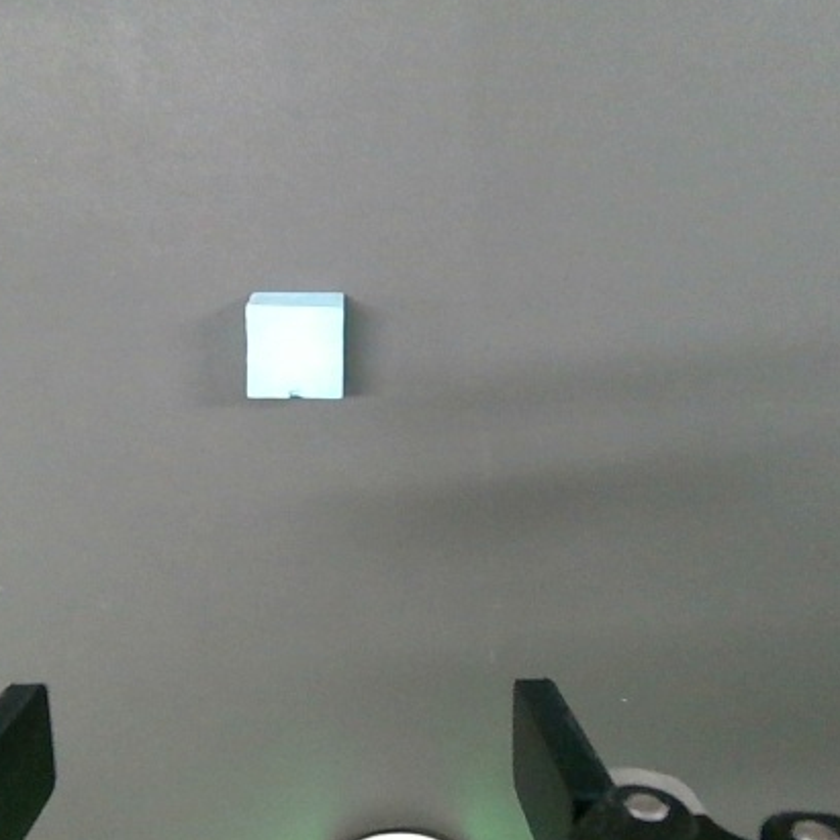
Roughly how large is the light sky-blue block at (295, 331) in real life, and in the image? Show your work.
Physical size ≈ 6.7 cm
Edges: (295, 293), (295, 397)
Apparent size = 397 − 293 = 104 px
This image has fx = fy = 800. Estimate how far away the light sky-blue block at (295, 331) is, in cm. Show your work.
Distance = focal length × physical size / apparent size = 800 × 6.7 / 104 = 51.5 cm
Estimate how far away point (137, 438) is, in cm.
57.2
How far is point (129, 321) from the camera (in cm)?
54.7
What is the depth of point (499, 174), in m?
0.519
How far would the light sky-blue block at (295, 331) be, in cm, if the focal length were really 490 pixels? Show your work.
Distance = focal length × physical size / apparent size = 490 × 6.7 / 104 = 31.6 cm
